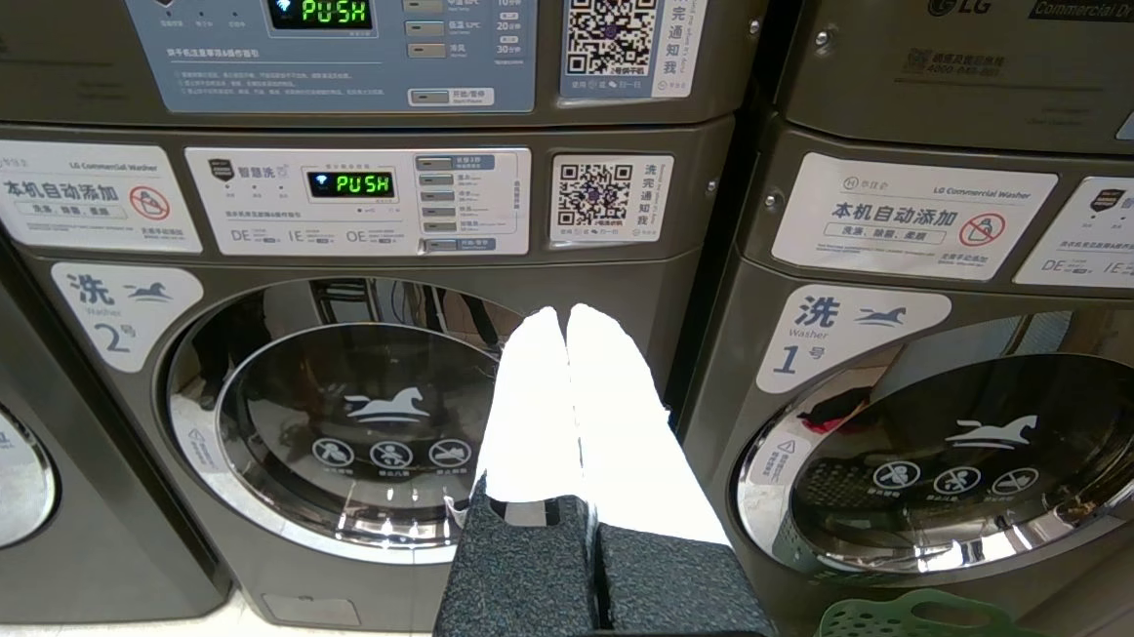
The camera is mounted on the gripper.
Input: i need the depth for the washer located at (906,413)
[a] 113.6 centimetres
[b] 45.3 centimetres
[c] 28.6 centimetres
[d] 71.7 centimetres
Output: d
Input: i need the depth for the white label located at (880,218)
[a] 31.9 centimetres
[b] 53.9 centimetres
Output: b
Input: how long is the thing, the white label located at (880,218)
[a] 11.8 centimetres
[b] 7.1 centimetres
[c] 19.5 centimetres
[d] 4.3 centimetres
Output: c
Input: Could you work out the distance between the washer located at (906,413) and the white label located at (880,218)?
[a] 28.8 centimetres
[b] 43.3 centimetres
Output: a
